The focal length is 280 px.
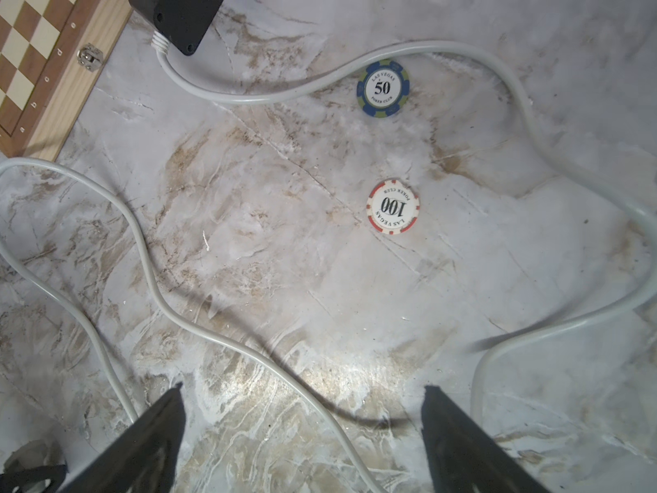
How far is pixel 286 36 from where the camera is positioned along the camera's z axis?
8.99 inches

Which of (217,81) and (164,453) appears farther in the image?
(217,81)

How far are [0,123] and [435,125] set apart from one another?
0.40m

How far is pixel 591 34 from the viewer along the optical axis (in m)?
0.20

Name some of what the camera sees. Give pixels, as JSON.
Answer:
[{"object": "white cord", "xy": [240, 100]}]

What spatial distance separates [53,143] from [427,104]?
35.4cm

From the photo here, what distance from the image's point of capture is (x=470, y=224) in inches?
8.66

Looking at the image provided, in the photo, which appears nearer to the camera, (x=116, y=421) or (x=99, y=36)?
(x=99, y=36)

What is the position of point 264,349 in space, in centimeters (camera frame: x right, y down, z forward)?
(-5.9, 8.7, 24.7)

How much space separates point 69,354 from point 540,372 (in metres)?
0.44

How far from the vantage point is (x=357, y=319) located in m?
0.23

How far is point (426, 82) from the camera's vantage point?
218 mm

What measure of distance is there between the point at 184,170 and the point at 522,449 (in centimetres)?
35.3

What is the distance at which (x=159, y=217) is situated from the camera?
0.25 m

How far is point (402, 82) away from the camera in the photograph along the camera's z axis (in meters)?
0.22

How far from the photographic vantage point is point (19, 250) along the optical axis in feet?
0.91

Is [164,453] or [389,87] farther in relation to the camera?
[389,87]

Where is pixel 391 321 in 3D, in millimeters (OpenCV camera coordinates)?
(50, 57, 232)
